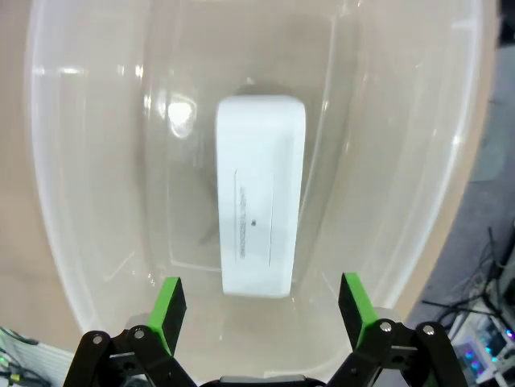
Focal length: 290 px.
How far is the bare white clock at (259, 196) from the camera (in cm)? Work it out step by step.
Actual span ~ 4.7 cm
Endpoints: (217, 196), (299, 196)
Span in the image = 299 - 217 = 82 px
Depth = focal length * actual span / span in the image = 290 * 4.7 / 82 = 16.6 cm
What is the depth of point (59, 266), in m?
0.149
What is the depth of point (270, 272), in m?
0.191
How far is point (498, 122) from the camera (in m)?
0.938
